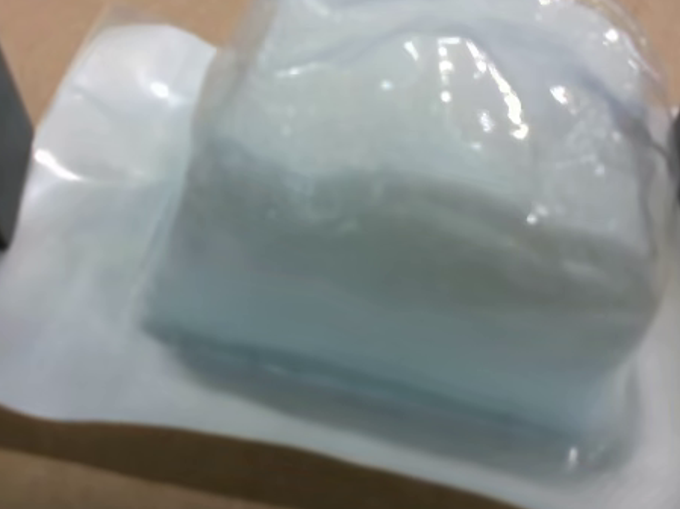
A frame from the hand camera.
1. Is it the case that the spot at (44, 117) lies farther from the camera than the spot at (449, 403)? Return a boolean.
True
2. Find the depth of the cotton packet at pixel (403, 214). Measure in millimeters.
The estimated depth of the cotton packet at pixel (403, 214) from the camera is 89 mm.
3. Could you estimate how far the spot at (574, 488) is from the camera? Measure in millimeters.
The z-distance from the camera to the spot at (574, 488) is 95 mm.
